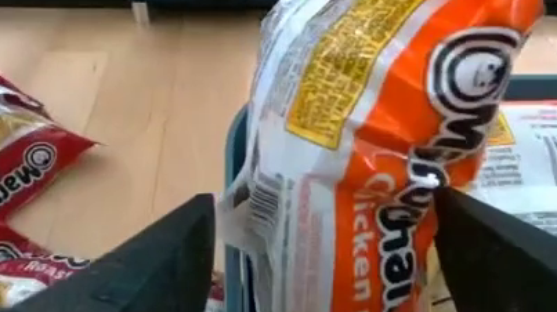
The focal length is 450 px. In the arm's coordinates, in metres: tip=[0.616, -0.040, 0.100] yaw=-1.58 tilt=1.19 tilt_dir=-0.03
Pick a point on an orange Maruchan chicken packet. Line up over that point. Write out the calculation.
Orange Maruchan chicken packet: pixel (390, 130)
Where the gripper would land: (321, 218)
Offset right in the image ≈ 0.008 m
Offset up in the image ≈ -0.007 m (as if seen from straight overhead; perspective puts the point's pixel above the landing spot)
Image right, in the arm's axes = (cos(yaw), sin(yaw)) = (cos(-1.58), sin(-1.58)) = (-0.009, -1.000)
Image up, in the arm's axes = (-sin(yaw), cos(yaw)) = (1.000, -0.009)
Move = offset right · image right + offset up · image up = 0.008 · (-0.009, -1.000) + (-0.007) · (1.000, -0.009) = (-0.007, -0.008) m
Target = tip + move = (0.616, -0.040) + (-0.007, -0.008) = (0.609, -0.048) m
Distance to move = √((-0.007)² + (-0.008)²) = 0.011 m
Lined up to begin with (within 0.02 m)? 0.011 < 0.02, so yes
